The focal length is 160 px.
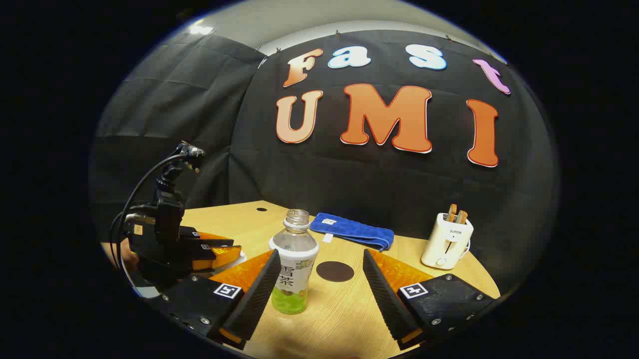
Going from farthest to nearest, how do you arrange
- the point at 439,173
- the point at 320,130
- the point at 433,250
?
the point at 320,130 → the point at 439,173 → the point at 433,250

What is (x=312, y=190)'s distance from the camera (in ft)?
2.386

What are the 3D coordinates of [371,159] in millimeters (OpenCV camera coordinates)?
(187, -100, 577)

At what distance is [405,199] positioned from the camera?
1.757 ft

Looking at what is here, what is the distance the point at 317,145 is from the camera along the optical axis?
2.267ft

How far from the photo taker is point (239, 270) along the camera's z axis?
92 millimetres

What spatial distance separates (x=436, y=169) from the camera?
17.89 inches

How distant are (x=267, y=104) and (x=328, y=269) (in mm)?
999

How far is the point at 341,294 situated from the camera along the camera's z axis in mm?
260

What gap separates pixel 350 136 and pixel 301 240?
533mm

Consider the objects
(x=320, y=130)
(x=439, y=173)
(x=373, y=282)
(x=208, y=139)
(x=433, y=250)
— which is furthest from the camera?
(x=208, y=139)

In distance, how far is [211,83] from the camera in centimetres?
64.3

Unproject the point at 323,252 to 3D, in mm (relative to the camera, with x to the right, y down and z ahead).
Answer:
(7, 231, 434)

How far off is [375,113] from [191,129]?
977 millimetres

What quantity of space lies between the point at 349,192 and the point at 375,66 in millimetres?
662

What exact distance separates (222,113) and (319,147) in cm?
73.6

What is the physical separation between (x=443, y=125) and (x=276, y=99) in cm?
87.0

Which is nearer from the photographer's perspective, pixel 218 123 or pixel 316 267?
pixel 316 267

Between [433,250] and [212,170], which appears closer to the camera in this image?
[433,250]

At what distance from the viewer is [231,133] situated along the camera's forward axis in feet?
3.070

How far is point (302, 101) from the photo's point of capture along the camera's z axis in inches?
28.21

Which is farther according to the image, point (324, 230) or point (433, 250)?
point (324, 230)

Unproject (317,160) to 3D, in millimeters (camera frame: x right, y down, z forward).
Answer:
(-16, -115, 699)
